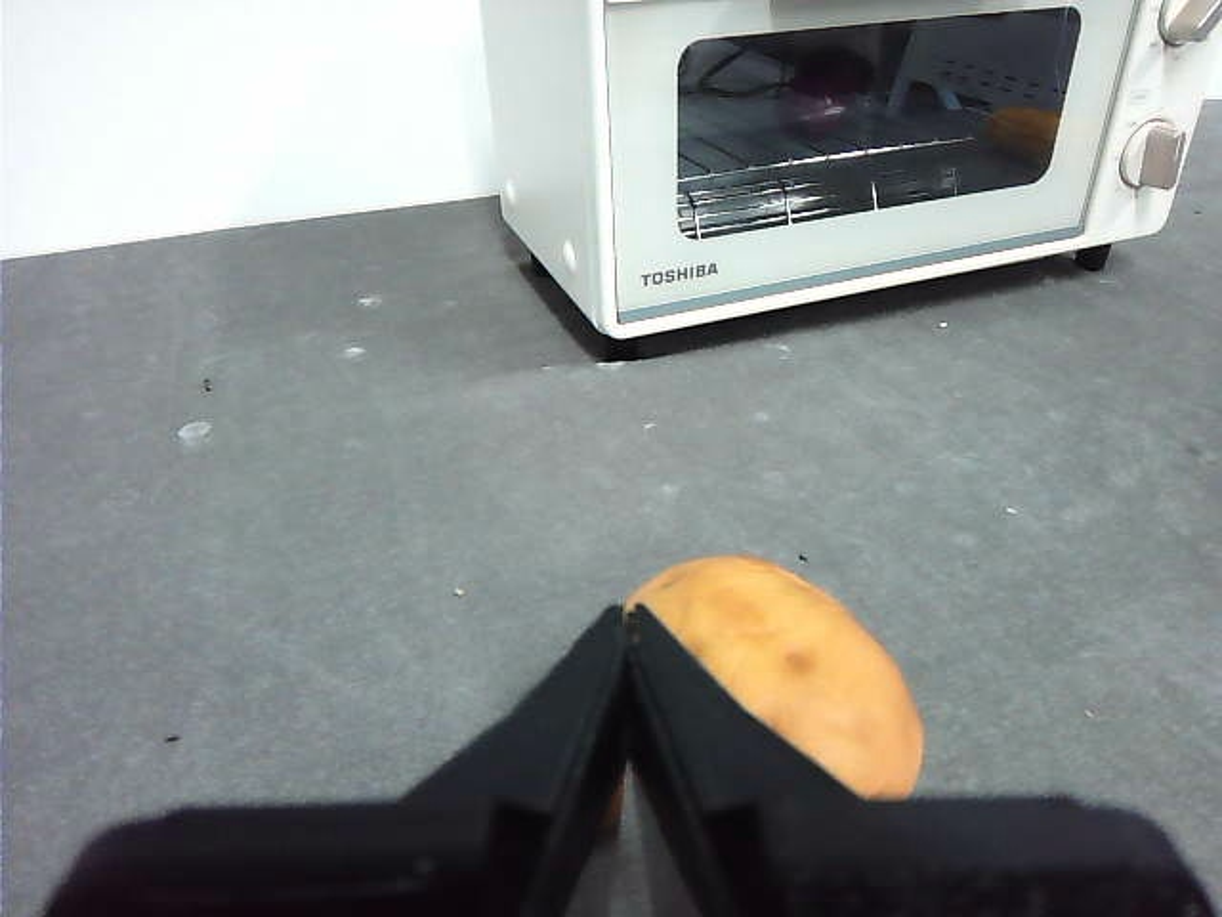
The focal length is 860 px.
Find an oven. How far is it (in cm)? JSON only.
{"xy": [842, 155], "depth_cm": 43.7}
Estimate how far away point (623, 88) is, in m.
0.377
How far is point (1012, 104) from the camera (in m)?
0.456
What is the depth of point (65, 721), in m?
0.274
